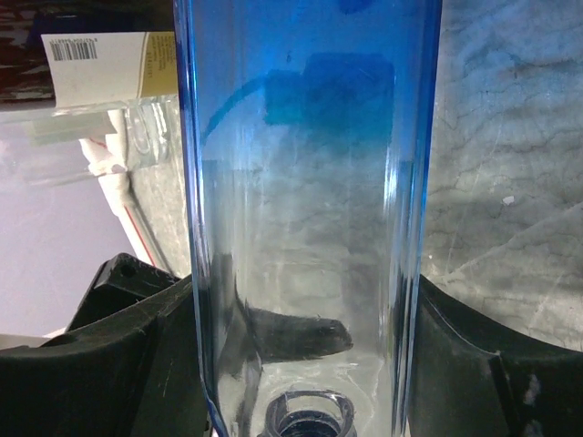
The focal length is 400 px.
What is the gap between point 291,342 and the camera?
0.106 metres

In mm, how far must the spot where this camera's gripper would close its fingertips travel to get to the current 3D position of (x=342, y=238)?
50

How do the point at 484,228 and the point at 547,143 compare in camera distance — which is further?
the point at 484,228

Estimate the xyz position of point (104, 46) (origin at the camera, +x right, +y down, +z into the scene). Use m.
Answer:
(-0.102, -0.095, 0.226)

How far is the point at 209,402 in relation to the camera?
0.117 metres

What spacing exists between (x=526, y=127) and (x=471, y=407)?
10.0 centimetres

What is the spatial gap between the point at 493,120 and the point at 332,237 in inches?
3.16

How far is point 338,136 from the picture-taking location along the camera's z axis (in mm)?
96

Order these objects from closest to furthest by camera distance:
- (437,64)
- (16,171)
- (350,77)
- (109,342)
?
1. (109,342)
2. (350,77)
3. (437,64)
4. (16,171)

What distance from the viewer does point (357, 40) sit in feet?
0.300

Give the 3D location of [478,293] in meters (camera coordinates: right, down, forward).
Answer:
(0.079, 0.032, 0.161)

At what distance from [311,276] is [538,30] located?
10.2cm

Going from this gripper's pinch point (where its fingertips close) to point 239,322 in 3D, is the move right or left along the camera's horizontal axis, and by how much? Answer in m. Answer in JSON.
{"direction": "left", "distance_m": 0.021}

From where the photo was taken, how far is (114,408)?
7.2cm

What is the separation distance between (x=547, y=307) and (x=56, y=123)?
1.360ft

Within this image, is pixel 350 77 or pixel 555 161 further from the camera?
pixel 555 161

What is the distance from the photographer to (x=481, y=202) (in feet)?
0.485

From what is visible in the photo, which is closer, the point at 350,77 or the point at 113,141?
the point at 350,77

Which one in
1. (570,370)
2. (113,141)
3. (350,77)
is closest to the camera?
(570,370)

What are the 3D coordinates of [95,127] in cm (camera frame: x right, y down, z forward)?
(-19.8, -9.3, 41.9)

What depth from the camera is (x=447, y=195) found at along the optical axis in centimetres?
16.0

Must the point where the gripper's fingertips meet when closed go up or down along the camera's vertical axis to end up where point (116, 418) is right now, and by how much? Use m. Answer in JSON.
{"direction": "down", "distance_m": 0.017}

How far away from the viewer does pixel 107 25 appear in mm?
224

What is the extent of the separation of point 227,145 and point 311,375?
0.064 m

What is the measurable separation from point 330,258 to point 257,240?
19 millimetres

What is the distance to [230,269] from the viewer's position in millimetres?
106

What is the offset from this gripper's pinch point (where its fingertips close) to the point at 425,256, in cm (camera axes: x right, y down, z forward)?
(5.5, 0.0, 3.0)
